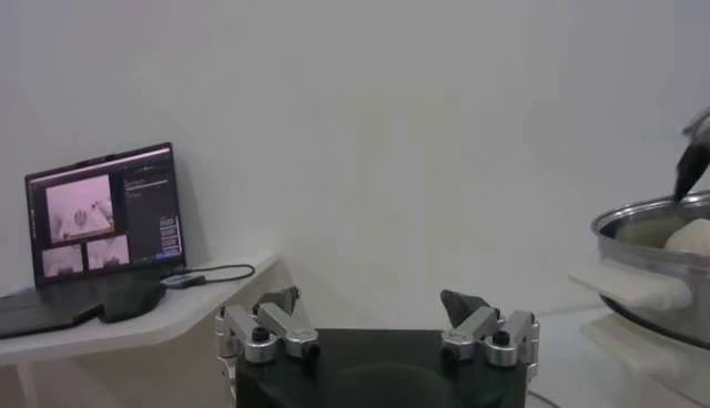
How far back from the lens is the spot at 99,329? Around 0.447 meters.
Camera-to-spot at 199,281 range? Estimated at 0.582 meters.
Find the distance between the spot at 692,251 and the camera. Around 0.398 meters.
